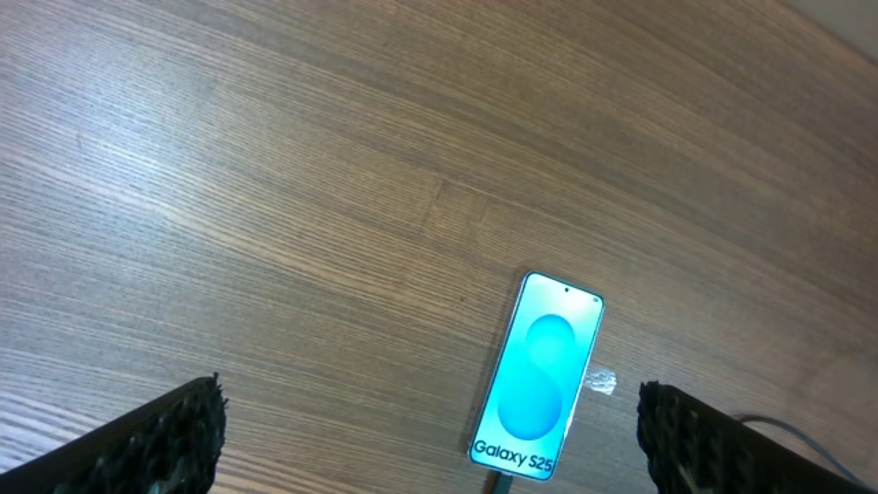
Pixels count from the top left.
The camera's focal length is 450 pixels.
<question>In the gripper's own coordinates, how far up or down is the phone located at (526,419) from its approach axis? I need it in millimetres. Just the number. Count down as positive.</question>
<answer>185</answer>
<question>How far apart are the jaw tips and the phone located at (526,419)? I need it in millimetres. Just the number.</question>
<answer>258</answer>
